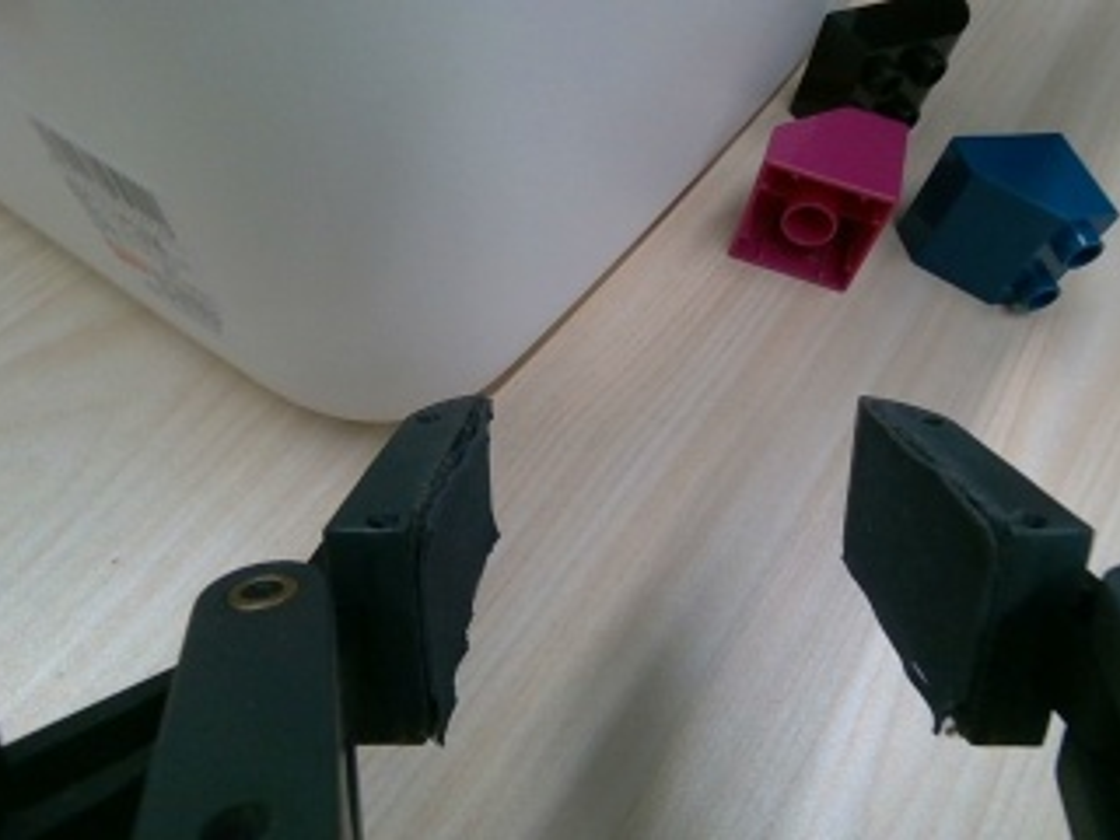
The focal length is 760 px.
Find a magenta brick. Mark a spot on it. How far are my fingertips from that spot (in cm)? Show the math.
Where the fingertips would meet: pixel (673, 470), depth ≈ 11.4 cm
Magenta brick: pixel (827, 183), depth ≈ 17.0 cm
Forward = object depth - fingertip depth = 17.0 - 11.4 = 5.6 cm
Right of the fingertips ≈ 3.9 cm
Down from the fingertips ≈ -6.0 cm
Distance = sqrt(forward^2 + right^2 + down^2) = sqrt(5.6^2 + 3.9^2 + (-6.0)^2) = 9.1 cm
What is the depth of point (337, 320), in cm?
11.8
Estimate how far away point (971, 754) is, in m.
0.14
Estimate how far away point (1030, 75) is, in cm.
25.8
